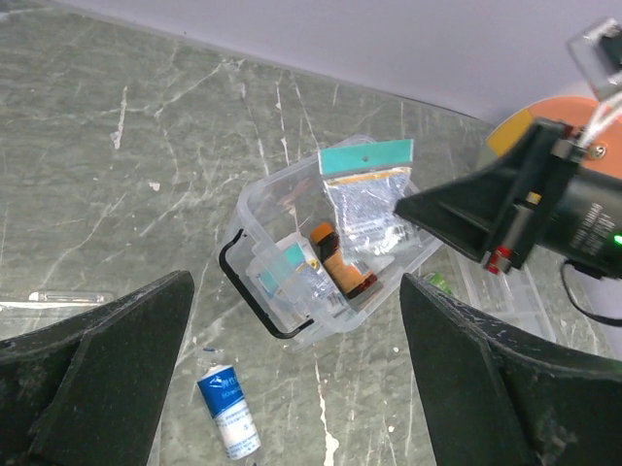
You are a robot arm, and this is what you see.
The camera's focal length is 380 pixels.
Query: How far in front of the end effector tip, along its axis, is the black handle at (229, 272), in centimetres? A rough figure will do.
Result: 13 centimetres forward.
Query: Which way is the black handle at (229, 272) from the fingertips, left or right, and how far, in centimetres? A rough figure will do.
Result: It's 8 centimetres left.
